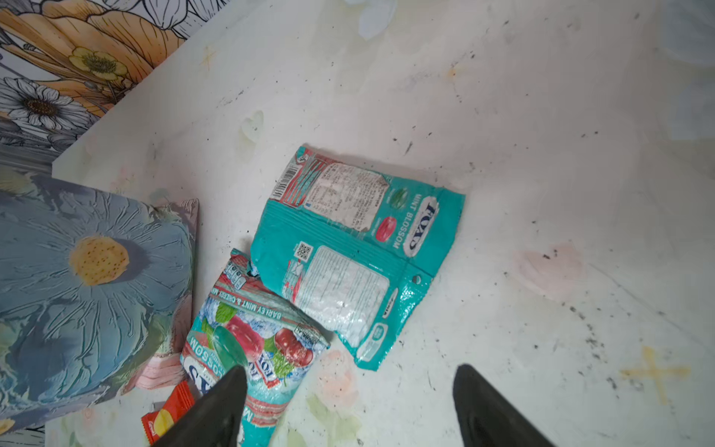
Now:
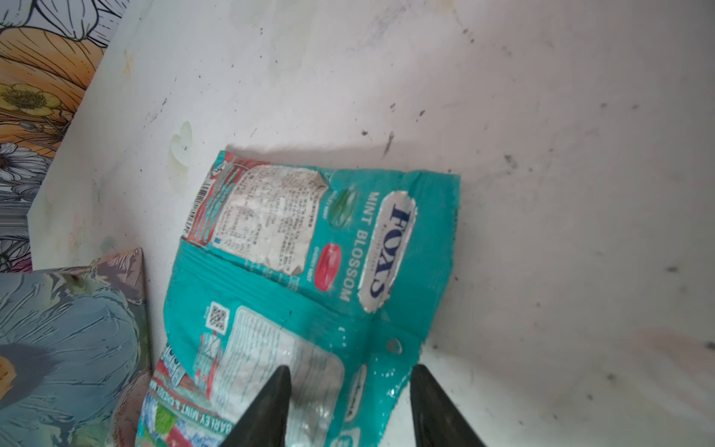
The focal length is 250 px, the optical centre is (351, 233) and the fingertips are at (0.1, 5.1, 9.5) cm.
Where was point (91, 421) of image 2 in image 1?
[162, 312]
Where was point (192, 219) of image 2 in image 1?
[283, 189]
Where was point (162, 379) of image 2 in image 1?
[224, 286]
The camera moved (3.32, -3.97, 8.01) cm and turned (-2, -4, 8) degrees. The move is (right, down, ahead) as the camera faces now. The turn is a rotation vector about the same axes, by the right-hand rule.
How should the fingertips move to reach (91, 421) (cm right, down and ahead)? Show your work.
Same point in image 1: (162, 312)
Lens distortion: small
Corrected for the turn = (162, 312) rotated by (2, 4, -8) degrees = (201, 322)
Disparity in x = 201 - 91 = 110 px
Pixels from centre = 201 - 351 = -150 px
Depth = (focal length · move right - pixels from centre · move ahead) / disparity = (250 · 3.32 - (-150) · 8.01) / 110 = (830 - (-1201.5)) / 110 = 2031.5 / 110 = 18.5 cm
Right of the camera ≈ -19.3 cm
Down from the camera ≈ 12.9 cm
From the fingertips = (right, down, depth) - fingertips = (-19.3, 12.9, 18.5) - (0.1, 5.1, 9.5) = (-19.4, 7.8, 9.0) cm
If I closed now, would that point be between the fingertips? no
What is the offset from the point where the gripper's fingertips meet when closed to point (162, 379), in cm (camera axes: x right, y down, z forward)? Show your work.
Same point in image 1: (224, 286)
Lens distortion: small
Corrected for the turn = (224, 286) rotated by (2, 4, -8) degrees = (254, 291)
Disparity in x = 254 - 162 = 92 px
Pixels from centre = 254 - 351 = -97 px
Depth = (focal length · move right - pixels from centre · move ahead) / disparity = (250 · 3.32 - (-97) · 8.01) / 92 = (830 - (-776.97)) / 92 = 1606.97 / 92 = 17.5 cm
Right of the camera ≈ -13.2 cm
Down from the camera ≈ 9.5 cm
From the fingertips = (right, down, depth) - fingertips = (-13.2, 9.5, 17.5) - (0.1, 5.1, 9.5) = (-13.3, 4.4, 8.0) cm
If I closed now, would that point be between the fingertips? no
